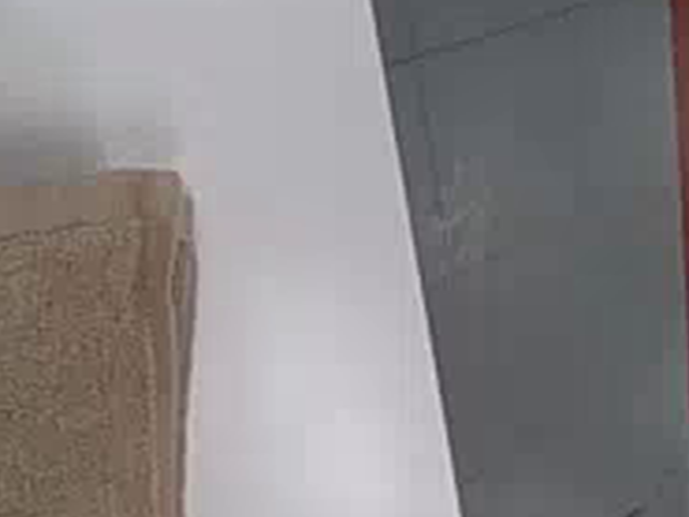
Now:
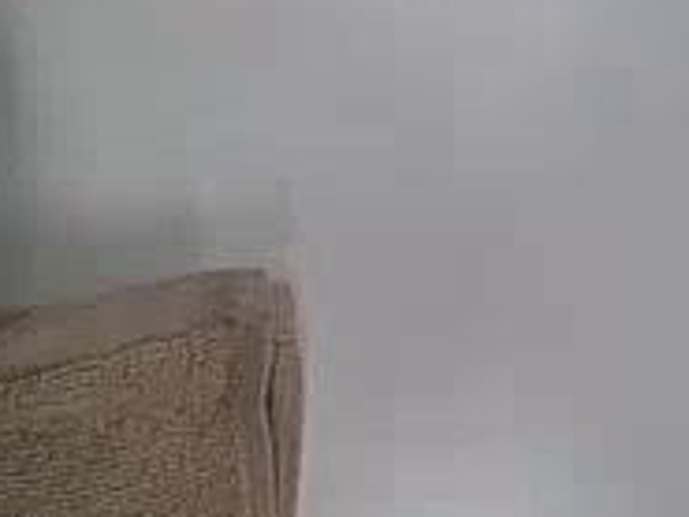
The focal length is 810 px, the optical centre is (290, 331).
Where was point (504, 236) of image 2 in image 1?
out of view
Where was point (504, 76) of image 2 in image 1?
out of view
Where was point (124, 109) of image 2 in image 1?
out of view
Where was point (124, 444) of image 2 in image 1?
moved
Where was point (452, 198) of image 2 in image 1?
out of view
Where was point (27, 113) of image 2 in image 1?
out of view
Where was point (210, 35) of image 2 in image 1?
out of view
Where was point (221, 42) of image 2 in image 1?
out of view
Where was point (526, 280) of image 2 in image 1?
out of view
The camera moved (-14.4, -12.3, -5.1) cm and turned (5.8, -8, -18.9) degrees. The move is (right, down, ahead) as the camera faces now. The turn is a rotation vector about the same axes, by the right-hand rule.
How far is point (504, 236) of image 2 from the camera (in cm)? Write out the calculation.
In image 1: out of view, so can't triangulate
Depth by eye ≈ 25.0 cm
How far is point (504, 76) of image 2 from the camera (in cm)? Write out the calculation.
In image 1: out of view, so can't triangulate
Depth by eye ≈ 23.5 cm
